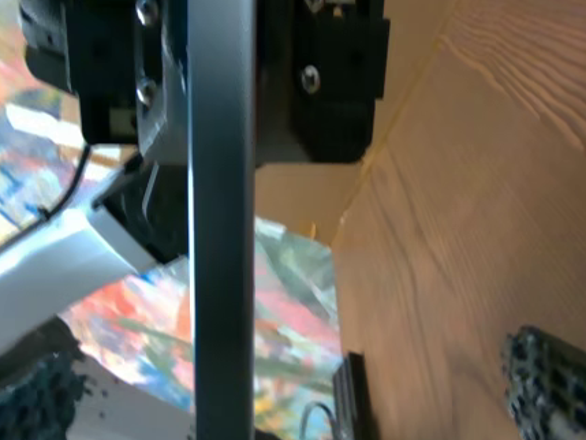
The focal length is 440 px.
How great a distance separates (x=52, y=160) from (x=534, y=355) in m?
1.010

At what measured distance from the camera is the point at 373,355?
2.006 feet

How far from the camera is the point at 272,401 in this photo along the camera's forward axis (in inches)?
52.69

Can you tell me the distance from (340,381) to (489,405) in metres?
0.293

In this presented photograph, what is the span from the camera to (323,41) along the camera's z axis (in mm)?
137

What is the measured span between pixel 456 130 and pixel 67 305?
49.6 centimetres

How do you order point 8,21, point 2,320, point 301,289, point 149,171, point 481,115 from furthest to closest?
point 301,289, point 8,21, point 481,115, point 2,320, point 149,171

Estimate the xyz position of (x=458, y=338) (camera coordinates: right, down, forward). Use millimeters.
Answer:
(162, 116, 445)

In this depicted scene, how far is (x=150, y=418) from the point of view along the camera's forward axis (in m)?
0.419

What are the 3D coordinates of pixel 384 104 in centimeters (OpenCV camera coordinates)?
(16.5, -20.9, 80.6)

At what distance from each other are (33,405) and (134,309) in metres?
1.144

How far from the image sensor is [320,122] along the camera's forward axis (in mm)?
142

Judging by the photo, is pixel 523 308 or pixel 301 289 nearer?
pixel 523 308

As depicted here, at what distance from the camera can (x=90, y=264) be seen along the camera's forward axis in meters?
0.266

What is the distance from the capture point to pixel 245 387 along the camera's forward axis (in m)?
0.056

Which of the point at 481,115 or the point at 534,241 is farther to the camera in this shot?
the point at 481,115

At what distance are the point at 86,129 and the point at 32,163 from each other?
915 mm

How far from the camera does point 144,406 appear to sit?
0.424 meters

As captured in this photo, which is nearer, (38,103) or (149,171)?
(149,171)

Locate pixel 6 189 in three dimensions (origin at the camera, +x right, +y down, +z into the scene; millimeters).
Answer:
(-642, -69, 956)

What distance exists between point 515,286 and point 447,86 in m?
0.361

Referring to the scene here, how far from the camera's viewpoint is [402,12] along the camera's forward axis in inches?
28.49

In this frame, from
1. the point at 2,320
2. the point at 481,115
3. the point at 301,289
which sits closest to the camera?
the point at 2,320
